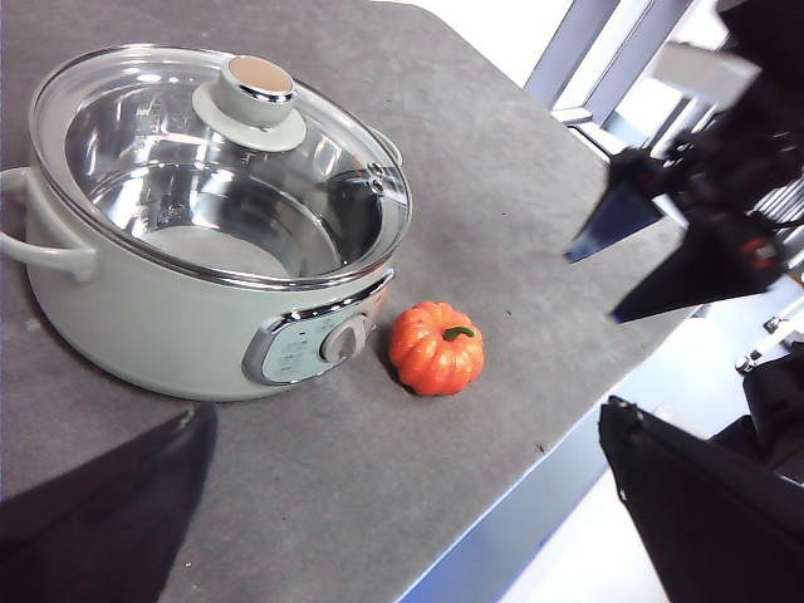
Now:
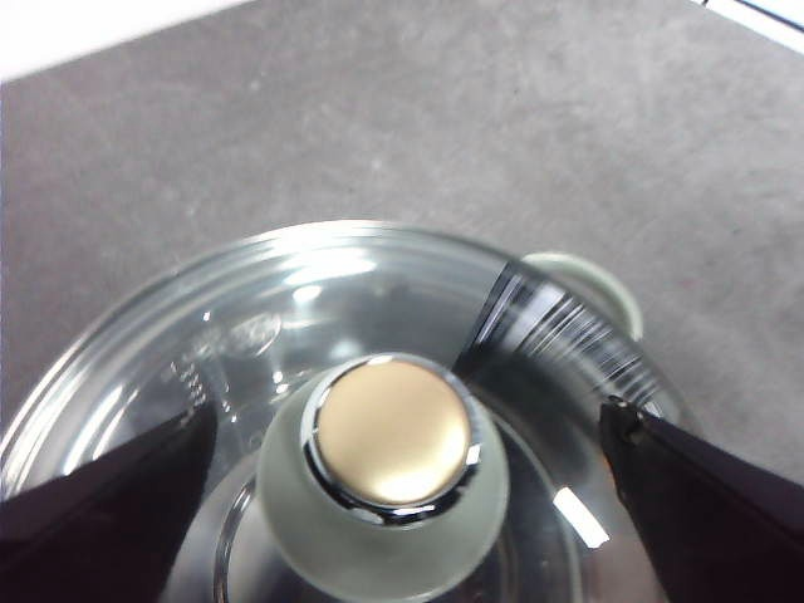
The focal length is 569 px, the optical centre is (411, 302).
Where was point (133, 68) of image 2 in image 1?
out of view
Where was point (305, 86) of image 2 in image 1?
[241, 47]
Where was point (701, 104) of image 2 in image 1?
[508, 148]
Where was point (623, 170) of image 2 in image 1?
[445, 162]
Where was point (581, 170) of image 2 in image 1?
[417, 153]
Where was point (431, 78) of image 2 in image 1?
[333, 73]
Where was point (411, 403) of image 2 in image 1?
[269, 82]
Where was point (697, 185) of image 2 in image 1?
[489, 184]
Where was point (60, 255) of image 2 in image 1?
[37, 78]
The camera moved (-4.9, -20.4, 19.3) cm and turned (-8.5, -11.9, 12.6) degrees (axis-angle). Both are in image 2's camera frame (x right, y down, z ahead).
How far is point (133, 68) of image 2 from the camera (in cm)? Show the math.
Same point in image 1: out of view, so can't triangulate
Estimated depth ≈ 55.0 cm
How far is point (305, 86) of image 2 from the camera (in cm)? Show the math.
Same point in image 1: (241, 47)
Lens distortion: small
With the camera's turn undone = (241, 47) rotated by (8.5, 11.9, -12.6) degrees = (294, -13)
Parallax in y = -13 - 86 = -99 px
Pixels from centre = -13 - 302 = -315 px
Depth = (focal length × move down - pixels from centre × move ahead) / parallax = (569 × (-20.4) - (-315) × 19.3) / (-99) = (-11607.6 - (-6079.5)) / (-99) = -5528.1 / (-99) = 55.8 cm
